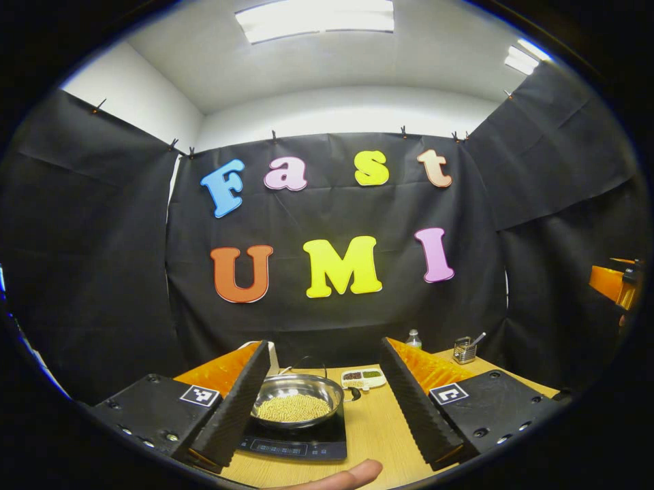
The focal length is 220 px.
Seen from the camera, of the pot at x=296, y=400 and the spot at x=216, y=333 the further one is the spot at x=216, y=333.
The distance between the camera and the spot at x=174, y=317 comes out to 83.1 cm.
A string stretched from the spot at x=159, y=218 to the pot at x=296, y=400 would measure 108.5 cm.
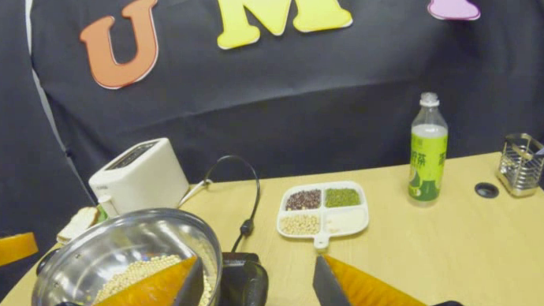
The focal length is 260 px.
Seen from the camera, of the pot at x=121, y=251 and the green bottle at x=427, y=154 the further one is the green bottle.
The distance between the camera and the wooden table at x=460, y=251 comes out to 26.9 cm.
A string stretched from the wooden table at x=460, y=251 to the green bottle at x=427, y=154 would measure 17.7 cm.
